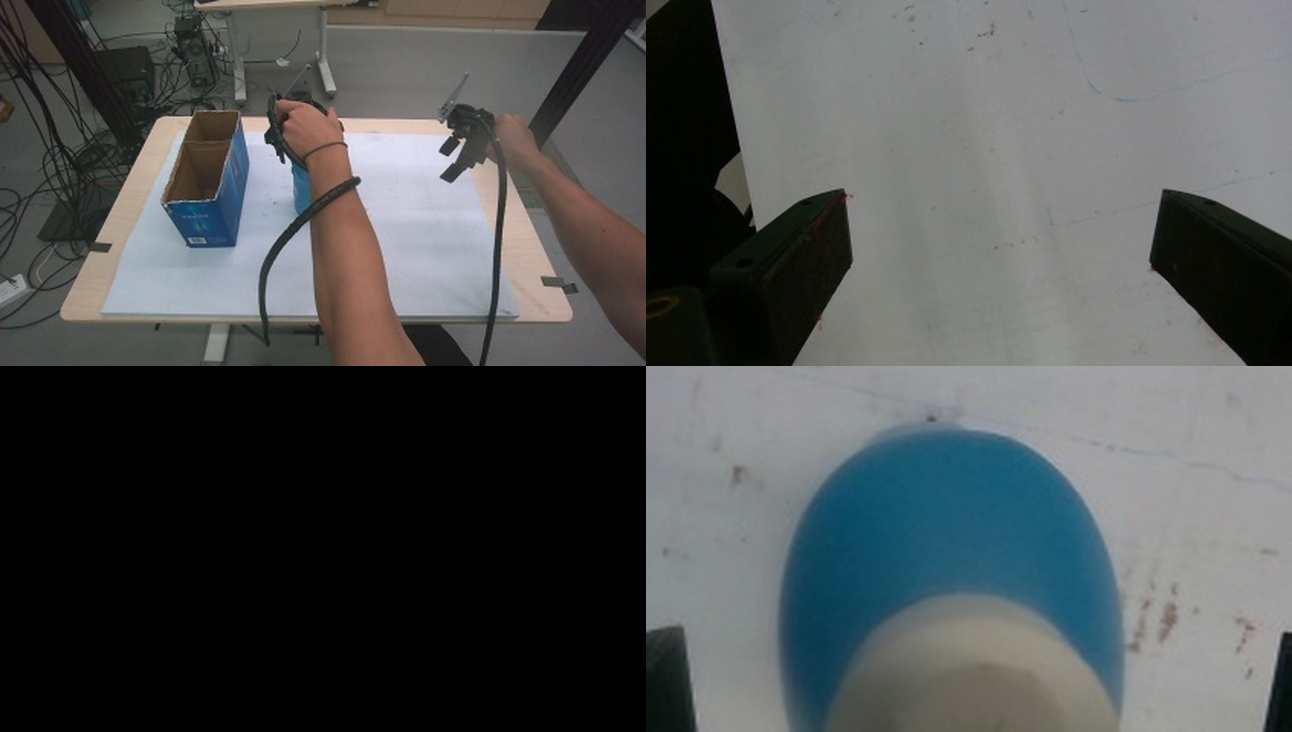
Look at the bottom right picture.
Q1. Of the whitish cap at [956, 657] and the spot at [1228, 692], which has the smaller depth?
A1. whitish cap at [956, 657]

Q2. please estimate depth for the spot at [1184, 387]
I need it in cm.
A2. 26.0

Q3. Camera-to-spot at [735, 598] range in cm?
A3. 25.6

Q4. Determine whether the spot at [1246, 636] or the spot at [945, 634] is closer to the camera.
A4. spot at [945, 634]

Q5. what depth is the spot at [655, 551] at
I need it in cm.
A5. 24.9

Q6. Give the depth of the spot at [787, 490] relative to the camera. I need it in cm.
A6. 24.9

